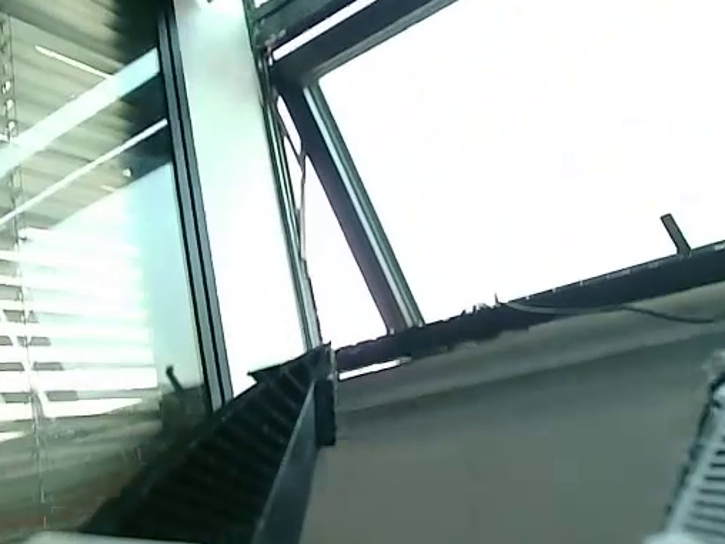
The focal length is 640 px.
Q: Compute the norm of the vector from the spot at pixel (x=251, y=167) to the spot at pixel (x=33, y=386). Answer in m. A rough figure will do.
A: 0.35 m
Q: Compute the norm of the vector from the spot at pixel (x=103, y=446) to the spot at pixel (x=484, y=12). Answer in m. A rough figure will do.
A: 0.58 m
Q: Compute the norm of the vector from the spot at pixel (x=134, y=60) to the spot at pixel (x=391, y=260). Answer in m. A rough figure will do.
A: 0.36 m
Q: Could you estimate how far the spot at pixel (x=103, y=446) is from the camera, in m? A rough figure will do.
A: 0.58 m
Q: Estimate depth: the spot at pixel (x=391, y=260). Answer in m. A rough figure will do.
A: 0.77 m
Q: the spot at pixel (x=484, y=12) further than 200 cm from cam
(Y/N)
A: N
